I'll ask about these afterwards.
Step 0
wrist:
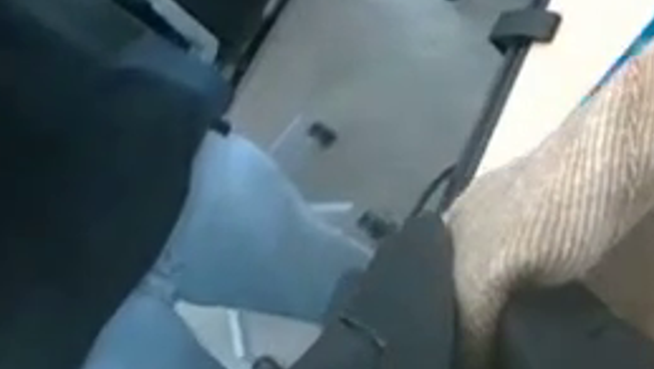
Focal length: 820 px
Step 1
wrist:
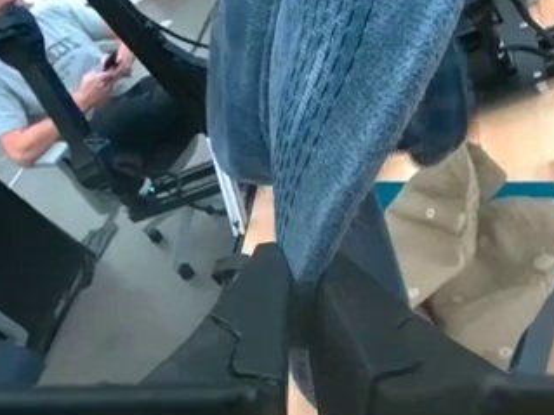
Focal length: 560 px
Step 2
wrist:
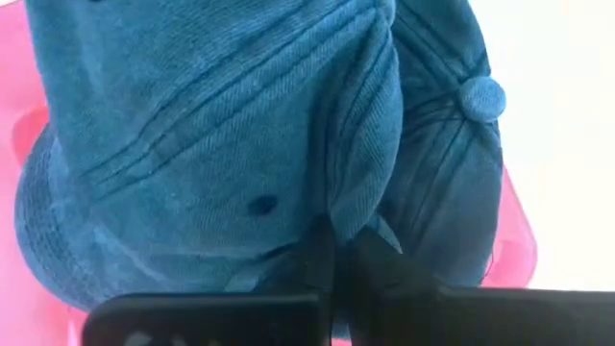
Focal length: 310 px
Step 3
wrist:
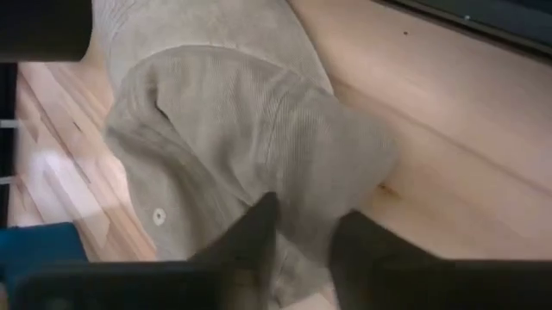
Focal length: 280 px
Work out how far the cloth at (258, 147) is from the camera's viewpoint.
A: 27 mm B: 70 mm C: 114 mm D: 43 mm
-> C
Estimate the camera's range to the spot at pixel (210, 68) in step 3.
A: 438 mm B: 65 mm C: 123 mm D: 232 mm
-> C
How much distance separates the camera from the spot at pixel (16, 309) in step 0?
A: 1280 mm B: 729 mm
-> B
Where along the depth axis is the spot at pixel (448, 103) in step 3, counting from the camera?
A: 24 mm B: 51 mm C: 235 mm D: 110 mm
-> D
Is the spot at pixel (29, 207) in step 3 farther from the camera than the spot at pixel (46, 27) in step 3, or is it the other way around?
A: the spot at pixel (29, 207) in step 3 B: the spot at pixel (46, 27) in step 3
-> A
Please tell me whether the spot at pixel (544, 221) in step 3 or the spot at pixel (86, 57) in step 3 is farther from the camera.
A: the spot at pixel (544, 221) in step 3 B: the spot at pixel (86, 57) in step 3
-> B
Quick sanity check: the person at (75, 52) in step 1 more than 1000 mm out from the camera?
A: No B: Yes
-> B
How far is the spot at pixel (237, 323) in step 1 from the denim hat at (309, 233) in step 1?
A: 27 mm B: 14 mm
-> A
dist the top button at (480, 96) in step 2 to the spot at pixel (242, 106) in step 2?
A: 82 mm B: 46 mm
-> A
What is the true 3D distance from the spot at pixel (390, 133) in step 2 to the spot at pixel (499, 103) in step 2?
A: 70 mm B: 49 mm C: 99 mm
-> B
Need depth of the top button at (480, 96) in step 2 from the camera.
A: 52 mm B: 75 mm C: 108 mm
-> C
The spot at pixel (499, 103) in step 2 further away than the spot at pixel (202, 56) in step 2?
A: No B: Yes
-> B
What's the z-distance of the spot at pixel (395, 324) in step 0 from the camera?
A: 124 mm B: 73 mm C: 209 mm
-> B
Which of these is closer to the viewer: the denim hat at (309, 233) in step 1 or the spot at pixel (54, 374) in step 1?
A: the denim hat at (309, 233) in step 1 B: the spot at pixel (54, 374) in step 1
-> A
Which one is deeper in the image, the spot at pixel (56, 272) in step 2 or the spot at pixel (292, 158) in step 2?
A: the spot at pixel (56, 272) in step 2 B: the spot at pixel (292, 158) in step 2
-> A
